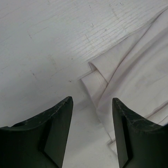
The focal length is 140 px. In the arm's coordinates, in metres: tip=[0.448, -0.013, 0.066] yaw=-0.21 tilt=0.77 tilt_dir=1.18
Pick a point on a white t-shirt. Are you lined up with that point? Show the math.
White t-shirt: at (155, 63)
Where the gripper would land, going straight down: (87, 92)
Offset right in the image ≈ 0.103 m
Offset up in the image ≈ 0.042 m
Image right, in the arm's axes = (cos(yaw), sin(yaw)) = (cos(-0.21), sin(-0.21)) = (0.978, -0.208)
Image up, in the arm's axes = (-sin(yaw), cos(yaw)) = (0.208, 0.978)
Move = offset right * image right + offset up * image up = 0.103 * (0.978, -0.208) + 0.042 * (0.208, 0.978) = (0.109, 0.020) m
New position = tip + move = (0.448, -0.013) + (0.109, 0.020) = (0.557, 0.007) m
Distance to move = sqrt(0.109^2 + 0.020^2) = 0.111 m
Lined up (within 0.02 m)? 0.111 >= 0.02, so no
